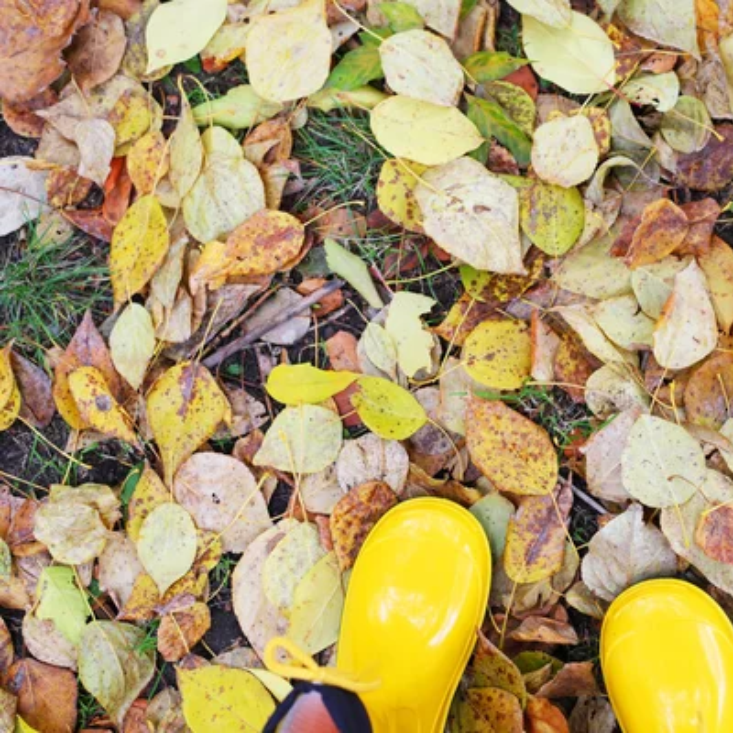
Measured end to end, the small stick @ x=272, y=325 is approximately eleven centimetres.
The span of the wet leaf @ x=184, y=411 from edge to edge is six centimetres.
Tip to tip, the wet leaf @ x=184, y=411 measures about eight centimetres.
